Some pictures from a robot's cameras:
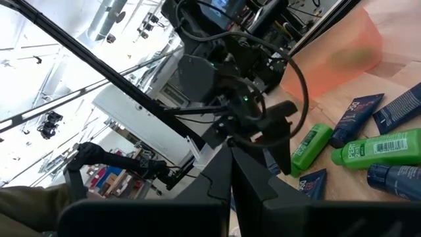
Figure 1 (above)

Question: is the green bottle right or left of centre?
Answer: Right

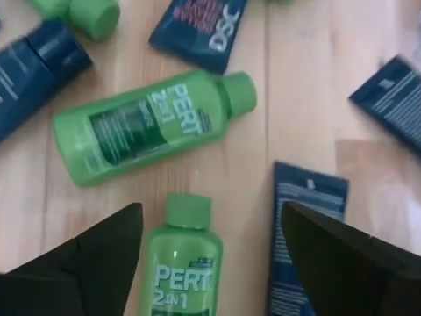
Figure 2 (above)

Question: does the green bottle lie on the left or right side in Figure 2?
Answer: Left

